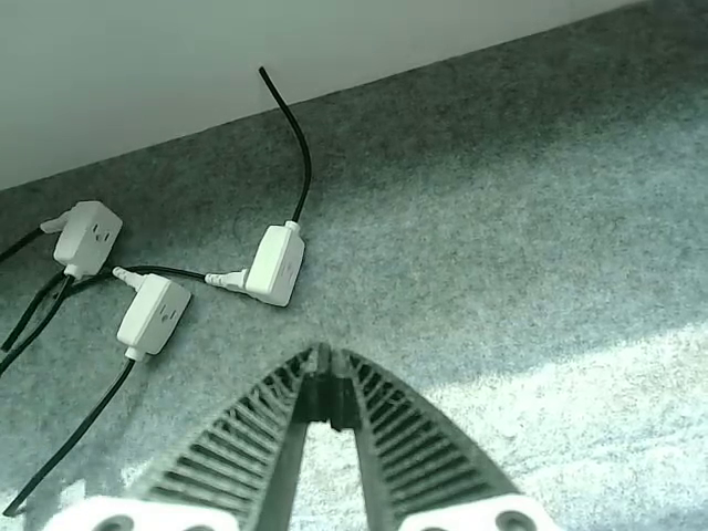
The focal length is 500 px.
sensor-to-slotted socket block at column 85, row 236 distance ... 36.0 centimetres
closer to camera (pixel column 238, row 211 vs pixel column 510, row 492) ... Pixel column 510, row 492
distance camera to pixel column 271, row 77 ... 38.2 centimetres
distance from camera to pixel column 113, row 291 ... 37.0 centimetres
